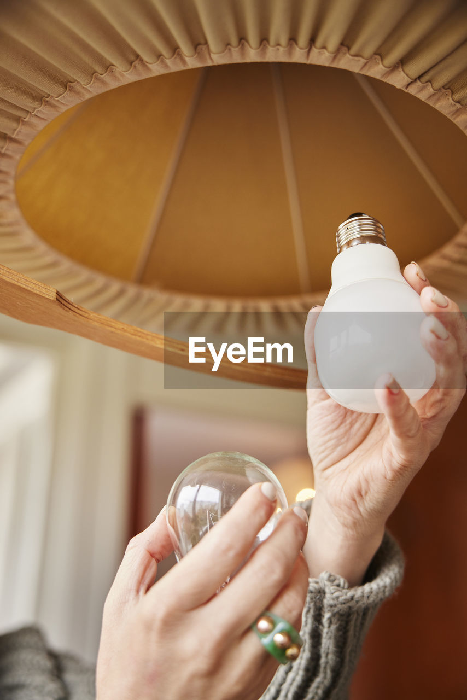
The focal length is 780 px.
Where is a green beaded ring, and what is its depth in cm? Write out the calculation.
Position in the image: (278, 637)
Endpoints: (260, 616), (297, 657)
Size in pixels = √((297 - 260)² + (657 - 616)²) = 55 px
Actual size ≈ 2.1 cm
Depth = focal length × actual size / size in pixels = 780 × 2.1 / 55 = 29.8 cm
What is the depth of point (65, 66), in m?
0.312
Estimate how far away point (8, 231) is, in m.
0.407
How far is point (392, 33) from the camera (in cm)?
29.8
